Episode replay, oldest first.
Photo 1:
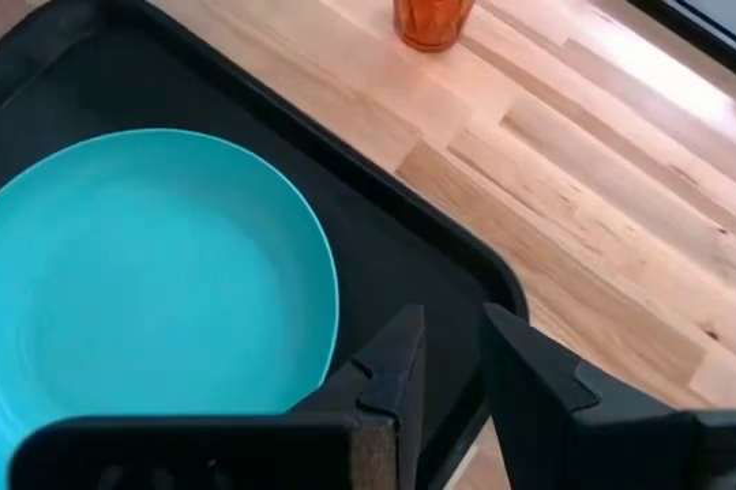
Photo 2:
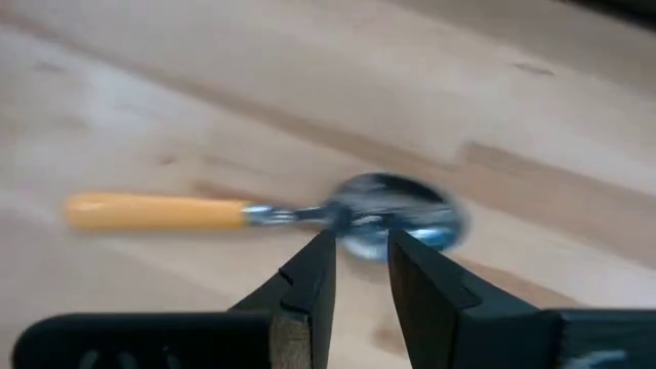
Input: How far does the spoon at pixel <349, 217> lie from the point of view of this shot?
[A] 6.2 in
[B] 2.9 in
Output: A
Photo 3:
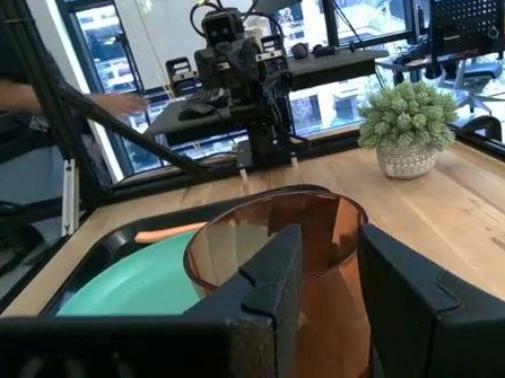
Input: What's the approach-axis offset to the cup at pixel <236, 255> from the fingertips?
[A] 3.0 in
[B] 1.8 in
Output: A
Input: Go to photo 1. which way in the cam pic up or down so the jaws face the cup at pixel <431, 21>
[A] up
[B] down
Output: A
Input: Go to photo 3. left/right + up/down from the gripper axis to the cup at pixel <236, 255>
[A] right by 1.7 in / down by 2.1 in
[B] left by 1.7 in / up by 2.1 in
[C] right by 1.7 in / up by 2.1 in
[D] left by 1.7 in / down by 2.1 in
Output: D
